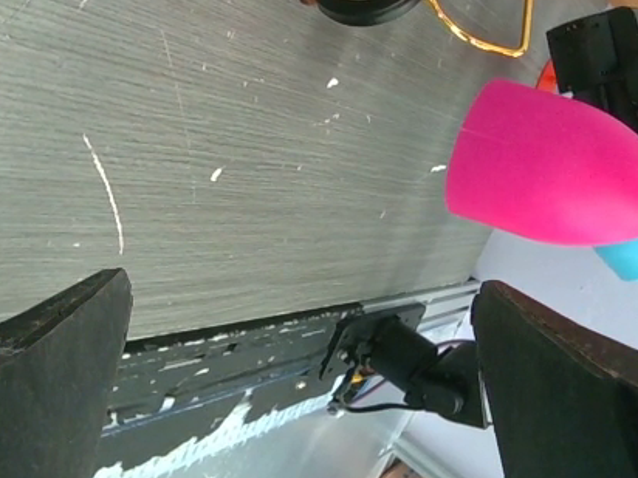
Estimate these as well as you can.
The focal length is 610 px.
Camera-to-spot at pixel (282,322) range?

0.519 m

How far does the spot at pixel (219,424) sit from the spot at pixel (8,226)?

0.294 m

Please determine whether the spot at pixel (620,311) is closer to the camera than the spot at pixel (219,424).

no

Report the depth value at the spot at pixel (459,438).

0.974 m

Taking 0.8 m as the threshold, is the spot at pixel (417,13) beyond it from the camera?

no

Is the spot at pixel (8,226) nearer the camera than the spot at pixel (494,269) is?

yes

